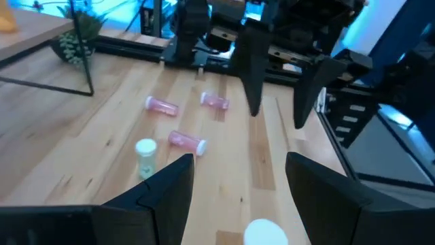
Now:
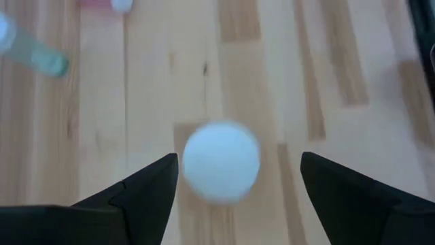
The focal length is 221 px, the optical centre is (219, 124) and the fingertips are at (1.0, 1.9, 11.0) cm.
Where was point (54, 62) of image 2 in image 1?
[148, 170]
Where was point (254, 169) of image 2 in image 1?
out of view
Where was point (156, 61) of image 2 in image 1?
[211, 188]
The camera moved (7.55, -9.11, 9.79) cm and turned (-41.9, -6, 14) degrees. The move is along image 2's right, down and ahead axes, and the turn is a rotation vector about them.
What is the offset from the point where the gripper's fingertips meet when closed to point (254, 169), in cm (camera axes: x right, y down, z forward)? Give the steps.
Same point in image 1: out of view, so can't triangulate
Depth ~ 12.5 cm
Right of the camera = (x - centre x) * depth / focal length = (254 - 219) * 12.5 / 221 = 2.0 cm
Down from the camera = (y - centre y) * depth / focal length = (169 - 124) * 12.5 / 221 = 2.5 cm
Offset = (right, down, depth) - fingertips = (2.0, 2.5, 12.5) - (1.0, 1.9, 11.0) = (1.0, 0.6, 1.5) cm
Would the fingertips close on that exact spot? maybe
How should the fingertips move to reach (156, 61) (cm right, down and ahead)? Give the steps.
Same point in image 1: (211, 188)
Lens distortion: small
Corrected for the turn = (211, 188) rotated by (41.9, 6, -14) degrees = (231, 16)
Shift in x = 231 - 156 = 75 px
Pixels from centre = 231 - 219 = 12 px
Depth = (focal length * move right - pixels from centre * move ahead) / shift = (221 * 7.55 - 12 * 9.79) / 75 = (1668.55 - 117.48) / 75 = 1551.07 / 75 = 20.7 cm
Right of the camera = (x - centre x) * depth / focal length = (156 - 219) * 20.7 / 221 = -5.9 cm
Down from the camera = (y - centre y) * depth / focal length = (61 - 124) * 20.7 / 221 = -5.9 cm
Offset = (right, down, depth) - fingertips = (-5.9, -5.9, 20.7) - (1.0, 1.9, 11.0) = (-6.9, -7.8, 9.7) cm
Would the fingertips close on that exact spot? no
